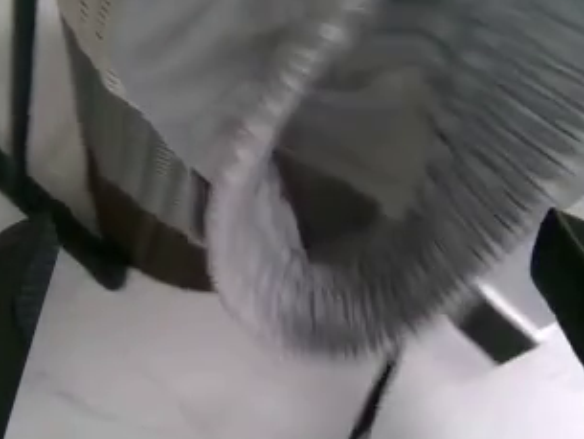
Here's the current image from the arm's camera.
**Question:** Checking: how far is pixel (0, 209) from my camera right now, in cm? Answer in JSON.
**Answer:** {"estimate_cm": 81.0}

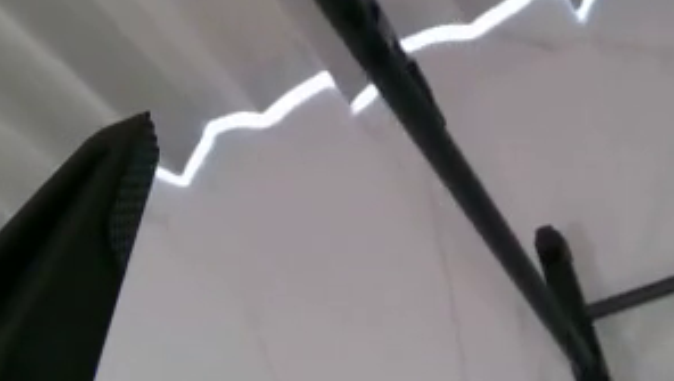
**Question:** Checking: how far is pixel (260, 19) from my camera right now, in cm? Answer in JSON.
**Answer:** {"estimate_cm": 126.0}

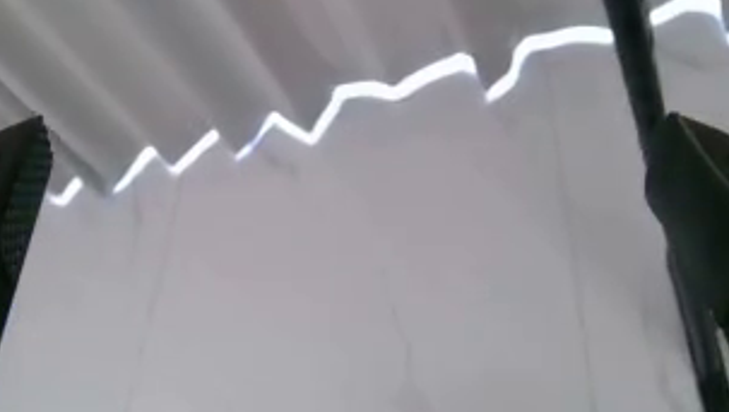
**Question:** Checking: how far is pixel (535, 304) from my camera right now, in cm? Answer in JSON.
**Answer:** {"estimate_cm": 122.1}

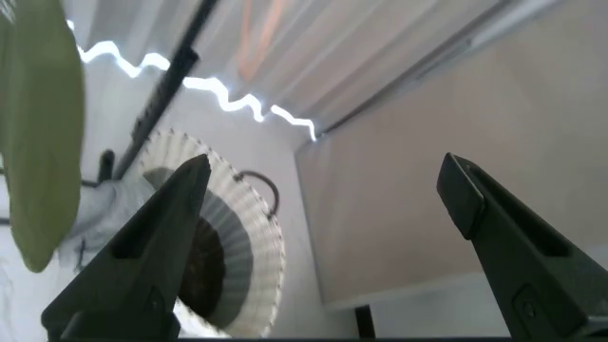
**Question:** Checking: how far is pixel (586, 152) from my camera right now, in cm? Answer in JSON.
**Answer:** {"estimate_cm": 88.8}

